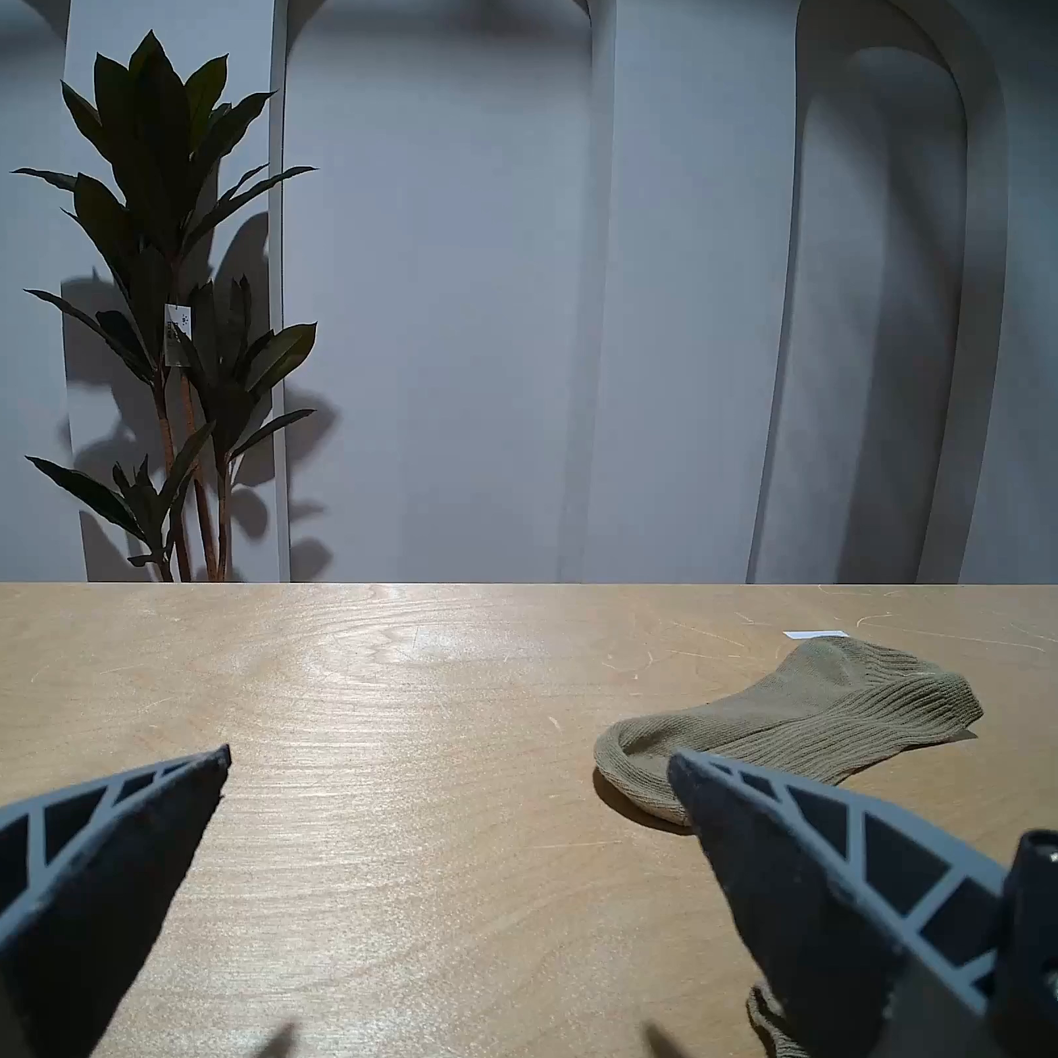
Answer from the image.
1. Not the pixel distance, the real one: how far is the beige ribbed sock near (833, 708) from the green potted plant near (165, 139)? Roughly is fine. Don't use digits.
One hundred thirty-seven centimetres.
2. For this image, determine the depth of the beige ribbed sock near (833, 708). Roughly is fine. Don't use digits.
Thirty centimetres.
